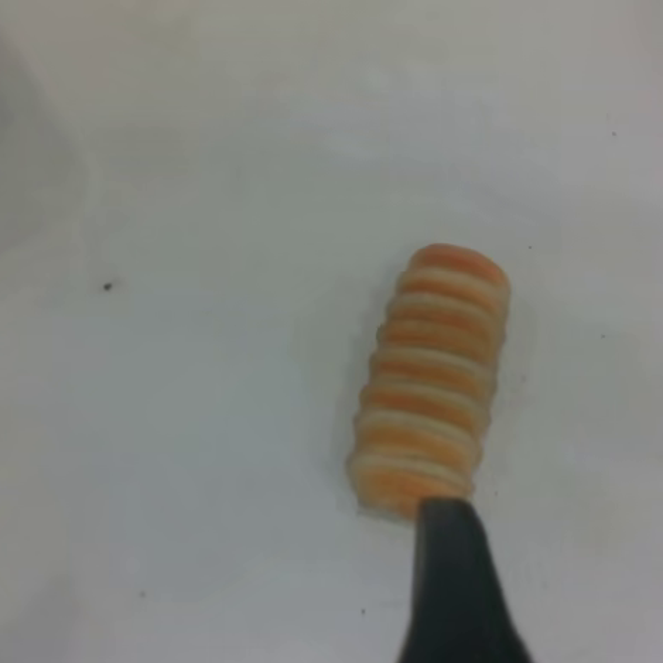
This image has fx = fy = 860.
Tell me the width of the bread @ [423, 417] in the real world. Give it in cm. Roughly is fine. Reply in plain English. Looks like 6 centimeters.
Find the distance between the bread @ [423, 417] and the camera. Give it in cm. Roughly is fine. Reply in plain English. 40 centimeters.
